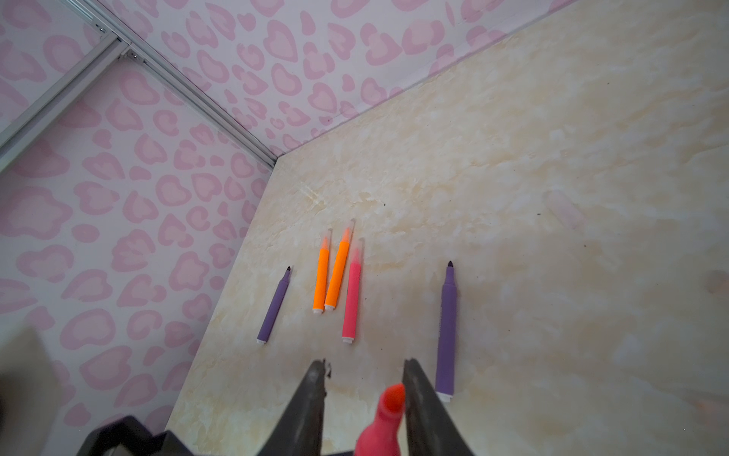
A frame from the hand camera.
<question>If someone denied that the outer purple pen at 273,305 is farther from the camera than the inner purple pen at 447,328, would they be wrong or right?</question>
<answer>Wrong.</answer>
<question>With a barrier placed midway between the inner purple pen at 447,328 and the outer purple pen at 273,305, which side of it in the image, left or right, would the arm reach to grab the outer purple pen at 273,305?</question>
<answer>Left.</answer>
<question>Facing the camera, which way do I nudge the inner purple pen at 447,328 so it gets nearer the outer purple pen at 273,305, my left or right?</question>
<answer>Right.</answer>
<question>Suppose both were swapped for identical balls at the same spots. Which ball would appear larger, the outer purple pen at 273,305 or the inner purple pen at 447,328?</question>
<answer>The inner purple pen.</answer>
